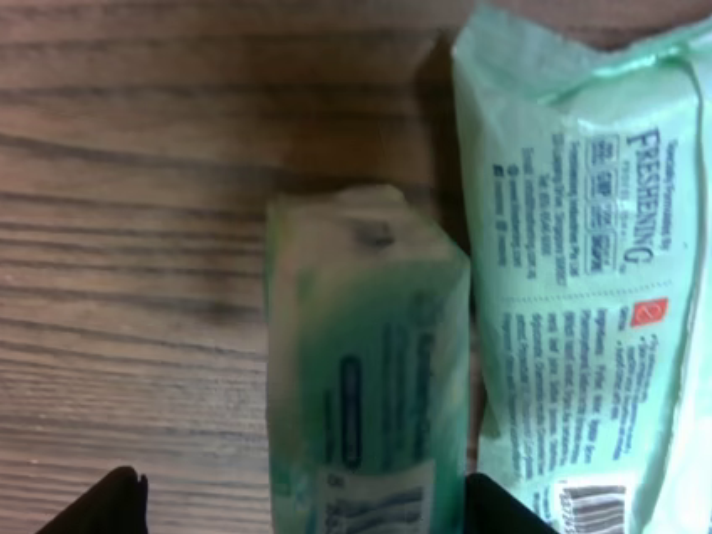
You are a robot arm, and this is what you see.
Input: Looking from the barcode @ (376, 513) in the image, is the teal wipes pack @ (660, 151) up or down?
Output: up
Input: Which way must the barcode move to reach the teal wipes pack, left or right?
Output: right
